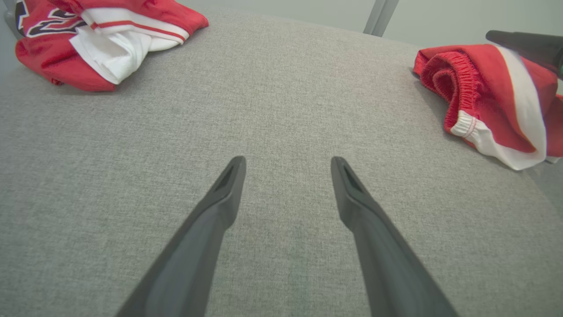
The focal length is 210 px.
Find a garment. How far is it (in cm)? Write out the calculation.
Position in the image: (483, 96)
Edges: (470, 145), (516, 53)
Size in pixels = sqrt((516 - 470)**2 + (145 - 53)**2) = 103 px
Actual size ~ 10.3 cm
Distance = focal length * actual size / size in pixels = 210 * 10.3 / 103 = 21.0 cm
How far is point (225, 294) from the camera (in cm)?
11.8
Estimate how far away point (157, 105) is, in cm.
18.3
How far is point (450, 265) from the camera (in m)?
0.146
